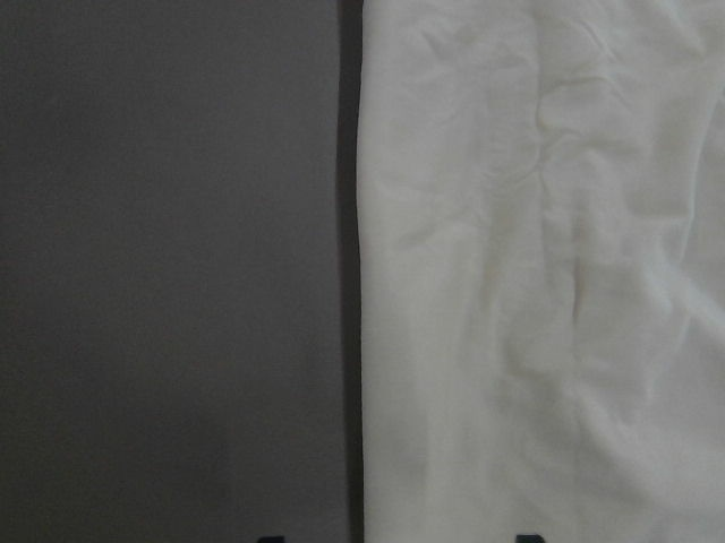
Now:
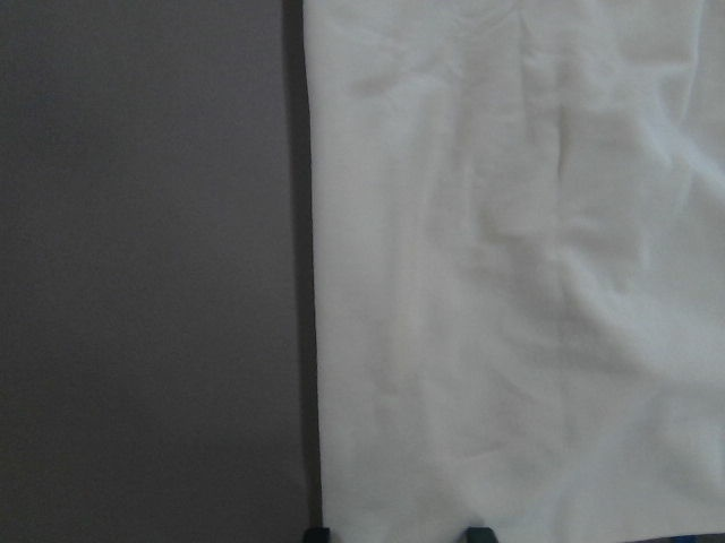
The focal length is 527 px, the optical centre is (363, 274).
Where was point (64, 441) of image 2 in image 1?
out of view
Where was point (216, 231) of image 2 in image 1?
[281, 367]
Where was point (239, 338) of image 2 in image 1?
[299, 463]
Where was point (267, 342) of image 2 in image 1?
[323, 466]
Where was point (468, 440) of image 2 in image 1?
out of view
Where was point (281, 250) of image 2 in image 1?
[335, 383]
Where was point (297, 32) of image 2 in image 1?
[351, 189]
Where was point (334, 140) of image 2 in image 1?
[382, 288]
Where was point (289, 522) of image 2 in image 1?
out of view
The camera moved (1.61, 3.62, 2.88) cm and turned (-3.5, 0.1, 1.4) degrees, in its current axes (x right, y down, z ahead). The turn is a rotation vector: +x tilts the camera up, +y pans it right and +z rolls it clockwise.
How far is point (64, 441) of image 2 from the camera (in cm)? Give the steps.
Match in image 1: out of view, so can't triangulate
Estimated depth ≈ 14.5 cm
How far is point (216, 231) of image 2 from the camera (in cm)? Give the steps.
Match in image 1: (281, 367)
Lens distortion: small
With the camera's turn undone = (281, 367) rotated by (3.5, -0.1, -1.4) degrees = (283, 336)
Shift in y = 336 - 231 = 105 px
Pixels from centre = 336 - 274 = 62 px
Depth = (focal length × move down - pixels from centre × move ahead) / shift = (527 × 3.62 - 62 × 2.88) / 105 = (1907.74 - 178.56) / 105 = 1729.18 / 105 = 16.5 cm
